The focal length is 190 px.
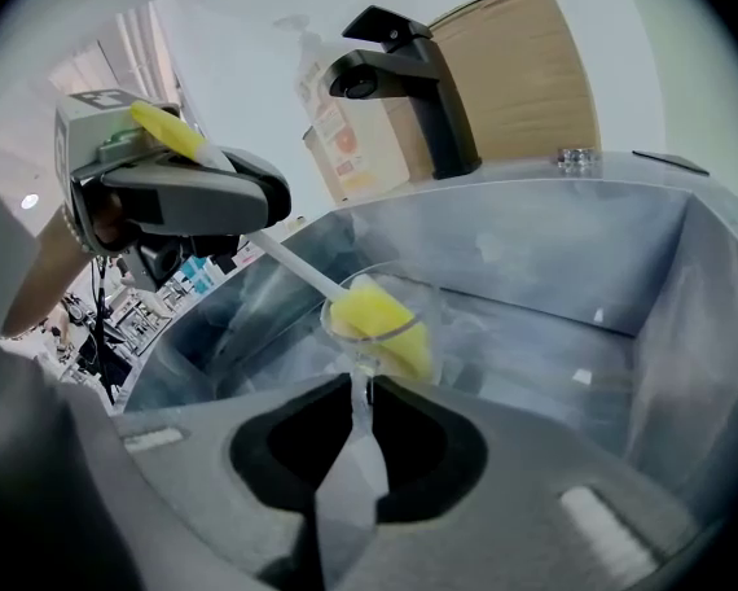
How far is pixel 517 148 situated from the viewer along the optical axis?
6.76 inches

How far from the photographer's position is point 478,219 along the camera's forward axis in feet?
0.513

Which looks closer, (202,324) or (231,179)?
(231,179)

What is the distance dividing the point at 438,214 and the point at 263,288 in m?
0.264

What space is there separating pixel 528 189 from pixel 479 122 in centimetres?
16.3

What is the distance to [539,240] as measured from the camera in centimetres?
12.7

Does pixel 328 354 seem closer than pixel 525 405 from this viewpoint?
No

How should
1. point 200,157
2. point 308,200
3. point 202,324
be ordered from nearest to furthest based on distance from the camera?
1. point 200,157
2. point 202,324
3. point 308,200

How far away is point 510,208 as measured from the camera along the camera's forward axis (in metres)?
0.128

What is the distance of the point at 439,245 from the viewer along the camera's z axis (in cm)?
21.1

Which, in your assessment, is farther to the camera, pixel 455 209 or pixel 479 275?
pixel 479 275

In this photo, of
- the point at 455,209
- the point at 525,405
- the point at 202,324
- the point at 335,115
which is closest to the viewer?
the point at 525,405

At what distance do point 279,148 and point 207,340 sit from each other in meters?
0.735

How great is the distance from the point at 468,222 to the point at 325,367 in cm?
22.1

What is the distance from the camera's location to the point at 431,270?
24.8 cm

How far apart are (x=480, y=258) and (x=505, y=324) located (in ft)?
0.237

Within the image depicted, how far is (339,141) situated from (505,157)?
21.8cm

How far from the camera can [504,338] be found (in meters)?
0.170

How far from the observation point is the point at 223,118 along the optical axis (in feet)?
2.459

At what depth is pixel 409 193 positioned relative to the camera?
0.633 feet

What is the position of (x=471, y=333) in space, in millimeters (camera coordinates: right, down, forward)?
(107, 41, 192)

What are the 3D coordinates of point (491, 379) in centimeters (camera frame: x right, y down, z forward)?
(10.5, 7.3, 15.0)

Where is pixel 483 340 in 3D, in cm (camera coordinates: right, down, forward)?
(11.3, 4.6, 18.0)
